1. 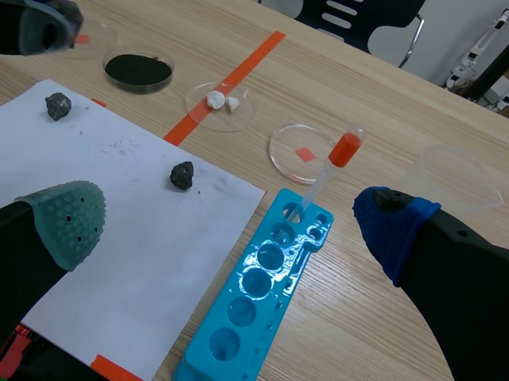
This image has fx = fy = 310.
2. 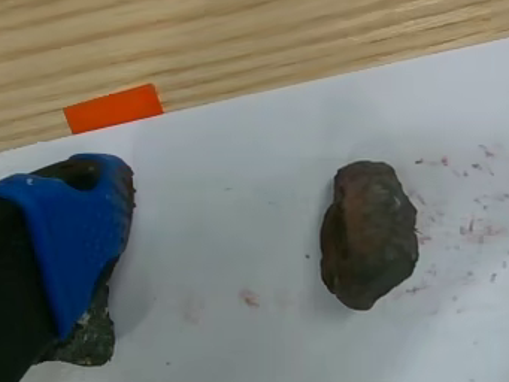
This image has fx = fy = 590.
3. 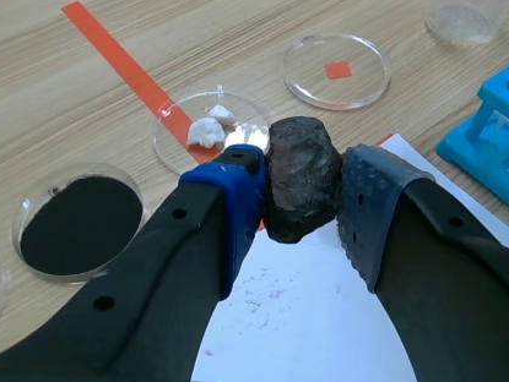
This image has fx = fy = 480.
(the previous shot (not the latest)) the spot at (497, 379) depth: 13.7 centimeters
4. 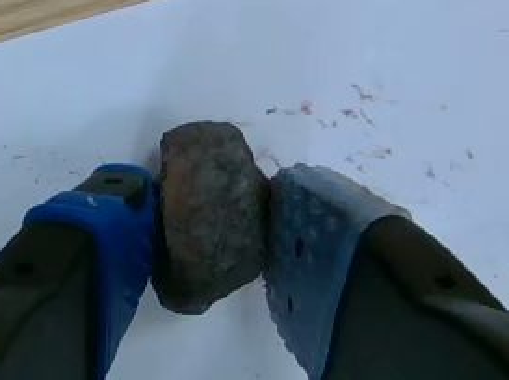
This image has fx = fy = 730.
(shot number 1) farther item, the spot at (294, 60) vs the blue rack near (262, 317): The spot at (294, 60)
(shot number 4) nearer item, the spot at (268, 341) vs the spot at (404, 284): The spot at (404, 284)
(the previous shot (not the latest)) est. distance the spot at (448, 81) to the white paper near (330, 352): 25.1 centimeters
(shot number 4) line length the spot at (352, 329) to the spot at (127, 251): 4.0 centimeters
